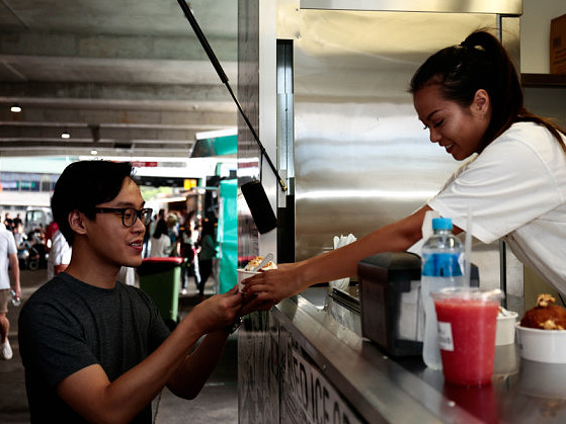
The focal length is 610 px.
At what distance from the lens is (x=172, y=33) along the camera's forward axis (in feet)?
32.6

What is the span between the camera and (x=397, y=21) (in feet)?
11.7

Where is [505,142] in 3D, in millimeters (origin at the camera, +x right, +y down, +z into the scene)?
(562, -176, 1544)

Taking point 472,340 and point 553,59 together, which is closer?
point 472,340

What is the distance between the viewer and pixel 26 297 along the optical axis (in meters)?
13.1

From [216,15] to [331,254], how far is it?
7.68 meters

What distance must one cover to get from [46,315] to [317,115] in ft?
7.18

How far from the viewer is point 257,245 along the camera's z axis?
123 inches

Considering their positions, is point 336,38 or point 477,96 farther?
point 336,38

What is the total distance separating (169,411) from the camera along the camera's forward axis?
17.7 feet

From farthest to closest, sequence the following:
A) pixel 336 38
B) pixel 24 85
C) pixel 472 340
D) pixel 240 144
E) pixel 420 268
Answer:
pixel 24 85 > pixel 240 144 > pixel 336 38 > pixel 420 268 > pixel 472 340

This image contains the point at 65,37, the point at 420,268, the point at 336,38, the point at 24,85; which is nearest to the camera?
the point at 420,268

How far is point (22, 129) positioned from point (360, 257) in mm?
20040

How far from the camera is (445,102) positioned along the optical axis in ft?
5.81

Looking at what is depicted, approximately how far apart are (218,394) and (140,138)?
15.7 metres

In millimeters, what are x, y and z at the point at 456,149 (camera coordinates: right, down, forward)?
(530, -192, 1871)

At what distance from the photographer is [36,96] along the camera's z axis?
13218 millimetres

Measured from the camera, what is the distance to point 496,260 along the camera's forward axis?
366 centimetres

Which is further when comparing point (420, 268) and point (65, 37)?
point (65, 37)

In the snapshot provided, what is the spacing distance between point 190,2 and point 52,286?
721 cm

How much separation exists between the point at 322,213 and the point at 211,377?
3604mm

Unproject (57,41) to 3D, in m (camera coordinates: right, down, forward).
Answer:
(-3.65, -2.75, 9.85)

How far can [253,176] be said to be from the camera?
316 cm
